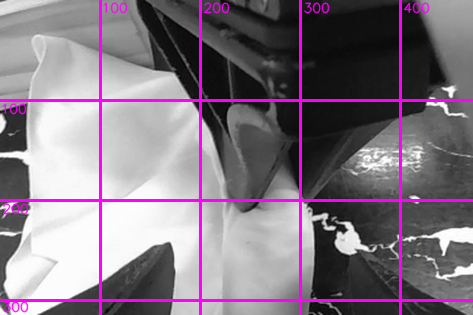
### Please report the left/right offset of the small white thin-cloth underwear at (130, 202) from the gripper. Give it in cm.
left by 5.0

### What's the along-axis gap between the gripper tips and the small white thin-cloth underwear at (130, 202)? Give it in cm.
3.2

